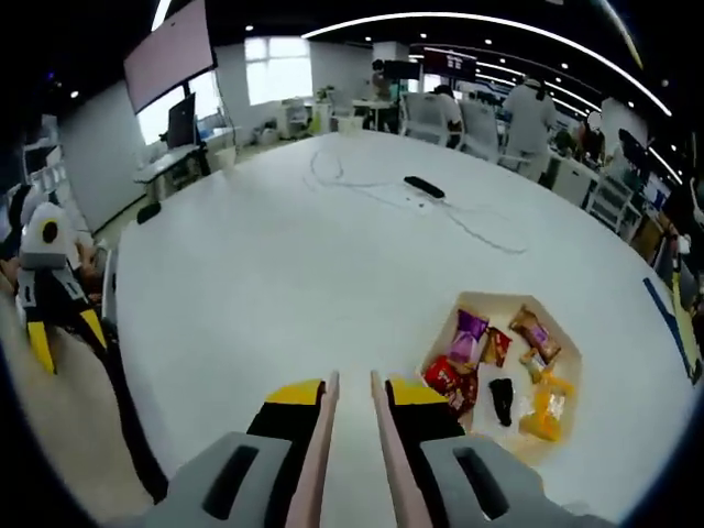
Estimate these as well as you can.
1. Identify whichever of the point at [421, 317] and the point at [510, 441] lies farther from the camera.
That would be the point at [421, 317].
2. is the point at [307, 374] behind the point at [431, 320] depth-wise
no
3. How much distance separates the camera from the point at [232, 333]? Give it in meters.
0.344 m or so.
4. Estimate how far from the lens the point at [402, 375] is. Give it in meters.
I'd say 0.291 m.
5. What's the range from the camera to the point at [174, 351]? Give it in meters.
It's about 0.298 m away.
